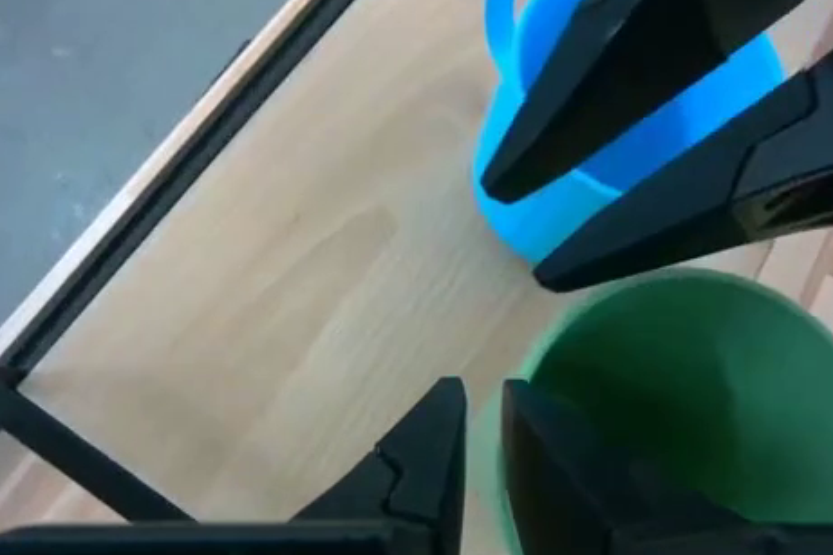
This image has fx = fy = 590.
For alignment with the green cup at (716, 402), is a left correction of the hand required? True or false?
False.
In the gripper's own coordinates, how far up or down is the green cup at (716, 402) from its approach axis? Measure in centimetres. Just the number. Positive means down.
2.3
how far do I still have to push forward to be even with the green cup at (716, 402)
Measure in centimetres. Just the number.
4.1
